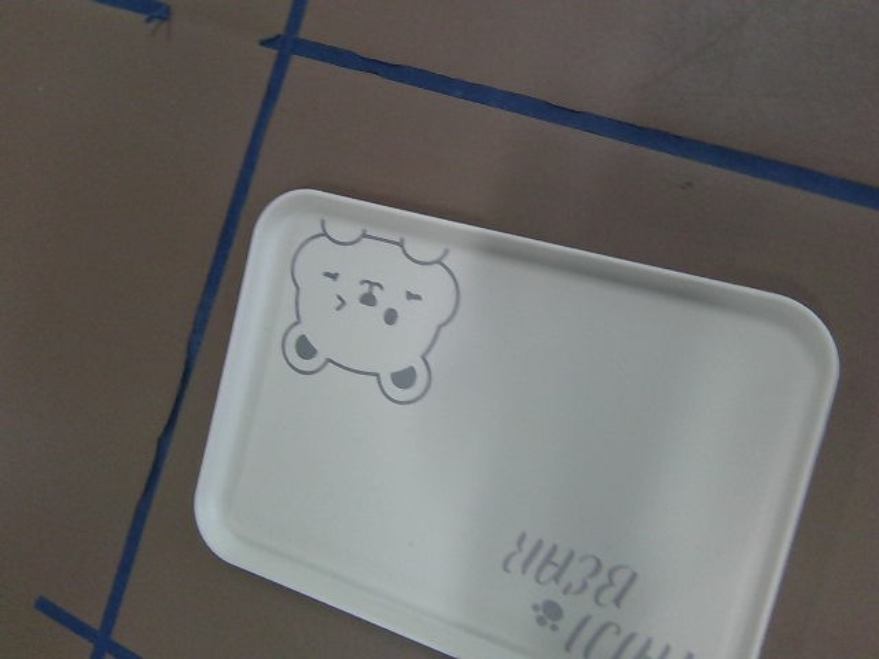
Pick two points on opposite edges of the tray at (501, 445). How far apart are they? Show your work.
True span: about 31.1 cm
Edges: (220, 386), (795, 515)
Span in the image = sqrt((795 - 220)^2 + (515 - 386)^2) = 589 px
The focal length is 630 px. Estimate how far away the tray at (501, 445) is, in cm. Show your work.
Distance = focal length * true span / span in the image = 630 * 31.1 / 589 = 33.3 cm
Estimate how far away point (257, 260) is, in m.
0.369
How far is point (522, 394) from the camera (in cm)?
33.7
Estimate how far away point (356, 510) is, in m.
0.360
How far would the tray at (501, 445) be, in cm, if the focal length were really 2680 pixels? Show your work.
Distance = focal length * true span / span in the image = 2680 * 31.1 / 589 = 141.5 cm
